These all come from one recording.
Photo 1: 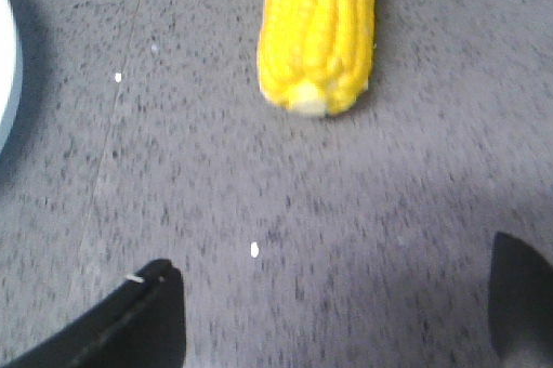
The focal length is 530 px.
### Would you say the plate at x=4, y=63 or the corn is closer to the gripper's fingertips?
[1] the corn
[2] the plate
1

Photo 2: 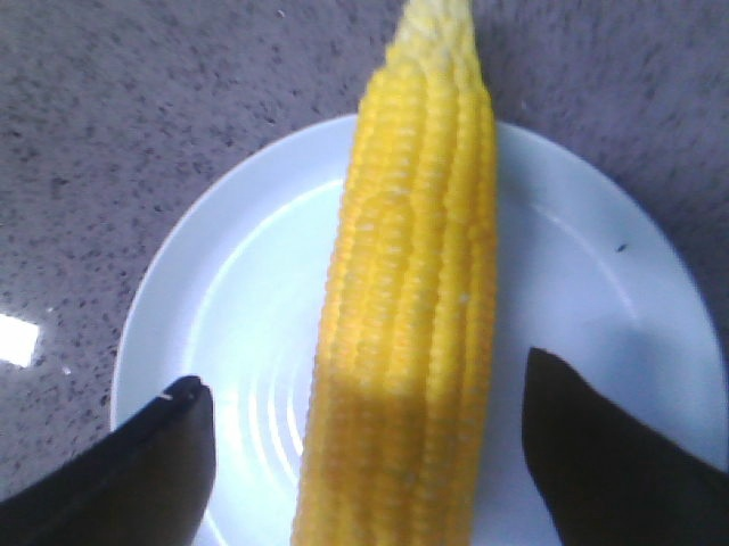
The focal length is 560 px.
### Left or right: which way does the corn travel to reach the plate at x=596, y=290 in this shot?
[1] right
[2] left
1

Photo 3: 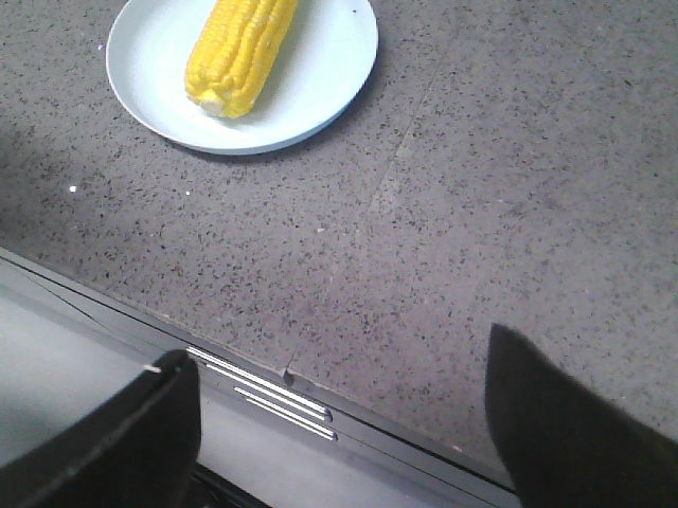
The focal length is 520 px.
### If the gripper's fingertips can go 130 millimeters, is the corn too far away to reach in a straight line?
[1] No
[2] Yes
2

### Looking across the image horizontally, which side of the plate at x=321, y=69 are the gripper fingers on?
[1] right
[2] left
1

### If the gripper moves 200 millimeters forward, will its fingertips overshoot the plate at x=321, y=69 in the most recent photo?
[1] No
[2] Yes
1

